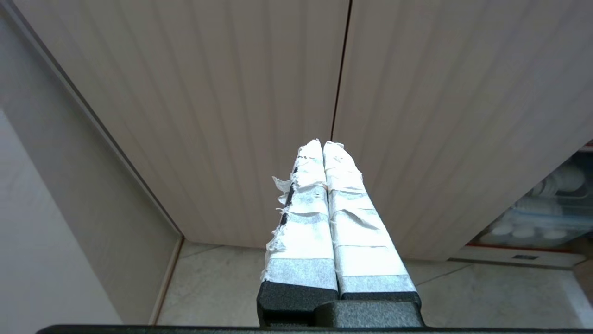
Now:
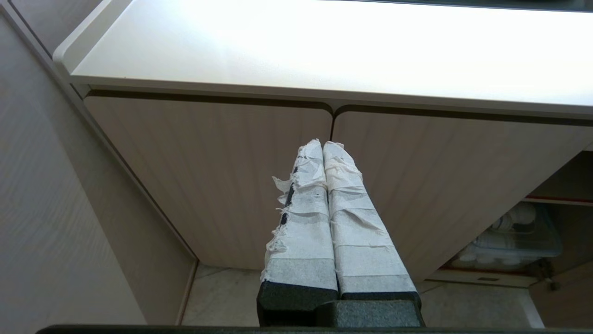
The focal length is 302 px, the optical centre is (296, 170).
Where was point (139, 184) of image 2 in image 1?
[94, 117]
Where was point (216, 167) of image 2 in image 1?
[187, 78]
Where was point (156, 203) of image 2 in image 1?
[121, 151]
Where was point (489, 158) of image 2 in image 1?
[583, 41]
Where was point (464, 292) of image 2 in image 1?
[495, 274]
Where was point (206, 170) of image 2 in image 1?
[175, 86]
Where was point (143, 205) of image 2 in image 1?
[104, 152]
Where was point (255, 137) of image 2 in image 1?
[236, 13]
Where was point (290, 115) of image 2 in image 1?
out of view
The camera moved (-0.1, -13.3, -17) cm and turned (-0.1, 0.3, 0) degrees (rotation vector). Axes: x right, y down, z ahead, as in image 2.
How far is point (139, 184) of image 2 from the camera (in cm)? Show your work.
Same point in image 1: (94, 117)
Lens distortion: small
Without the rotation = (94, 117) rotated by (0.1, -0.3, 0) degrees = (92, 116)
Shift in y = 116 - 184 = -68 px
Pixels from centre = 116 - 170 = -54 px
Depth = (focal length · move down - pixels from centre · move ahead) / shift = (302 · (-13.3) - (-54) · (-17)) / (-68) = (-4016.6 - 918) / (-68) = -4934.6 / (-68) = 72.6 cm
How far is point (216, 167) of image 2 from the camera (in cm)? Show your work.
Same point in image 1: (187, 78)
Lens distortion: small
Without the rotation = (187, 78) rotated by (0.1, -0.3, 0) degrees = (185, 77)
Shift in y = 77 - 167 = -90 px
Pixels from centre = 77 - 170 = -93 px
Depth = (focal length · move down - pixels from centre · move ahead) / shift = (302 · (-13.3) - (-93) · (-17)) / (-90) = (-4016.6 - 1581) / (-90) = -5597.6 / (-90) = 62.2 cm
